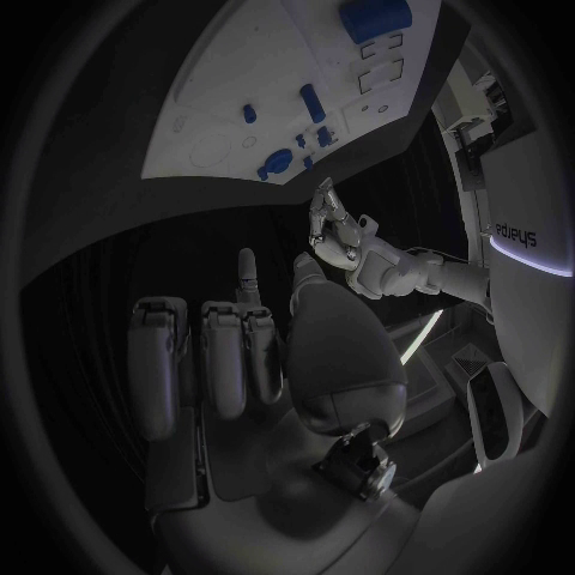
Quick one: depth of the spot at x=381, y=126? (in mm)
It's about 271 mm away.
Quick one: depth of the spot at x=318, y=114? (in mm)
It's about 133 mm away.
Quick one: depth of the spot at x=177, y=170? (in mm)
It's about 182 mm away.
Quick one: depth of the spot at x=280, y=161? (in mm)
It's about 279 mm away.
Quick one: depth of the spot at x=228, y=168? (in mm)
It's about 247 mm away.
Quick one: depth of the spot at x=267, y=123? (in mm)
It's about 171 mm away.
